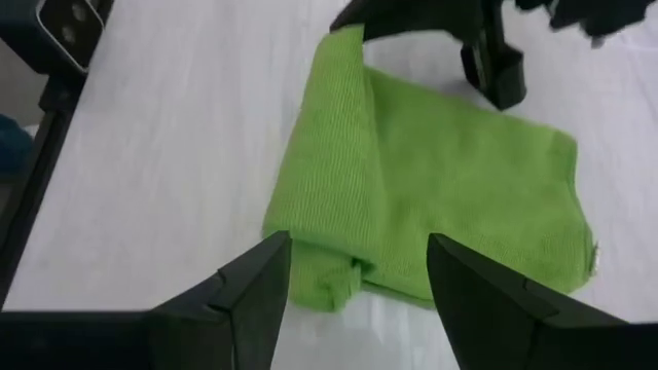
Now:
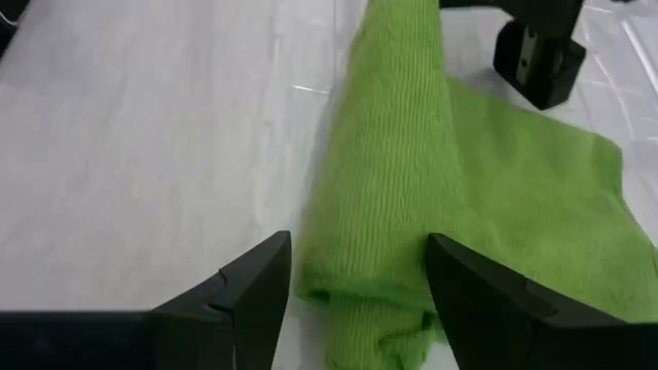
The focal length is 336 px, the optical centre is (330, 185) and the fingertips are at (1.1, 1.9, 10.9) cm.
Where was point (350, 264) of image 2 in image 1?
[300, 223]
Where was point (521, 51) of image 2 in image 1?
[475, 63]
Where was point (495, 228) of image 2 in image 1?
[444, 211]
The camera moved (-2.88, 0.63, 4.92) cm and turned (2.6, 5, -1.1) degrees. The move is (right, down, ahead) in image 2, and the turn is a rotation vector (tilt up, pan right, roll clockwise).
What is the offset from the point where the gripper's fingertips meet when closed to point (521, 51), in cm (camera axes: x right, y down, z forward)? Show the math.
Same point in image 1: (475, 63)
Lens distortion: small
Corrected for the turn = (475, 63) rotated by (-2.6, -5, 1.1) degrees = (442, 86)
Disparity in x = 442 − 521 = -79 px
Pixels from centre = 442 − 330 = 112 px
Depth = (focal length × move right − pixels from centre × move ahead) / disparity = (336 × (-2.88) − 112 × 4.92) / (-79) = (-967.68 − 551.04) / (-79) = -1518.72 / (-79) = 19.2 cm
Right of the camera ≈ 11.1 cm
Down from the camera ≈ -7.7 cm
Offset = (right, down, depth) − fingertips = (11.1, -7.7, 19.2) − (1.1, 1.9, 10.9) = (10.0, -9.6, 8.3) cm
Between the fingers? no
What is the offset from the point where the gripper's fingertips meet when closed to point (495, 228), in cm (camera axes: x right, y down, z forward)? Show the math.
Same point in image 1: (444, 211)
Lens distortion: small
Corrected for the turn = (444, 211) rotated by (-2.6, -5, 1.1) degrees = (412, 227)
Disparity in x = 412 − 495 = -83 px
Pixels from centre = 412 − 330 = 82 px
Depth = (focal length × move right − pixels from centre × move ahead) / disparity = (336 × (-2.88) − 82 × 4.92) / (-83) = (-967.68 − 403.44) / (-83) = -1371.12 / (-83) = 16.5 cm
Right of the camera = (x − centre x) × depth / focal length = (495 − 330) × 16.5 / 336 = 8.1 cm
Down from the camera = (y − centre y) × depth / focal length = (228 − 185) × 16.5 / 336 = 2.1 cm
Offset = (right, down, depth) − fingertips = (8.1, 2.1, 16.5) − (1.1, 1.9, 10.9) = (7.0, 0.2, 5.6) cm
Between the fingers? no
